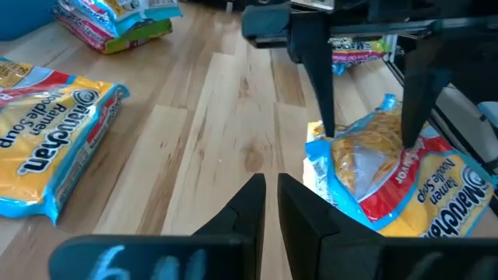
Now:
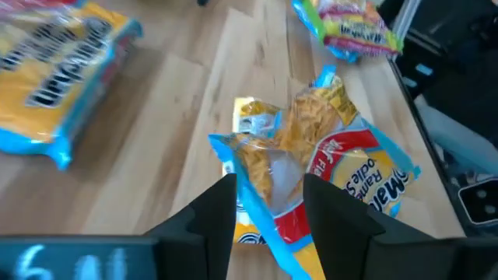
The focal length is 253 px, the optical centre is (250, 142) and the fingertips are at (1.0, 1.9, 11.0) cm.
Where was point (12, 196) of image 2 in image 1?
[10, 256]
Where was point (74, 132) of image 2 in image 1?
[63, 190]
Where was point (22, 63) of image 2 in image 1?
[16, 139]
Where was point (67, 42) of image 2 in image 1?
[58, 114]
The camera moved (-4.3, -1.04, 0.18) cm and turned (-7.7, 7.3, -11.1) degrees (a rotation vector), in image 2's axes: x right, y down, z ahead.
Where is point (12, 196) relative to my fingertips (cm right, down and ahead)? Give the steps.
Match in image 1: (10, 256)
Lens distortion: small
Corrected for the turn = (10, 256) rotated by (7.7, -7.3, 11.1) degrees = (-65, 175)
Parallax in x = -65 - 12 = -77 px
Pixels from centre = -65 - 250 = -315 px
Depth = (focal length * move right - pixels from centre * move ahead) / parallax = (253 * (-4.3) - (-315) * 0.18) / (-77) = (-1087.9 - (-56.7)) / (-77) = -1031.2 / (-77) = 13.4 cm
Right of the camera: about -12.8 cm
Down from the camera: about 2.9 cm
Offset = (right, down, depth) - fingertips = (-12.8, 2.9, 13.4) - (1.0, 1.9, 11.0) = (-13.8, 1.0, 2.4) cm
Between the fingers? no
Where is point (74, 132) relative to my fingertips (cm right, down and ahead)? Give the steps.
Match in image 1: (63, 190)
Lens distortion: small
Corrected for the turn = (63, 190) rotated by (7.7, -7.3, 11.1) degrees = (6, 115)
Parallax in x = 6 - 74 = -68 px
Pixels from centre = 6 - 250 = -244 px
Depth = (focal length * move right - pixels from centre * move ahead) / parallax = (253 * (-4.3) - (-244) * 0.18) / (-68) = (-1087.9 - (-43.92)) / (-68) = -1043.98 / (-68) = 15.4 cm
Right of the camera: about -10.9 cm
Down from the camera: about -0.6 cm
Offset = (right, down, depth) - fingertips = (-10.9, -0.6, 15.4) - (1.0, 1.9, 11.0) = (-11.9, -2.5, 4.4) cm
Between the fingers? no
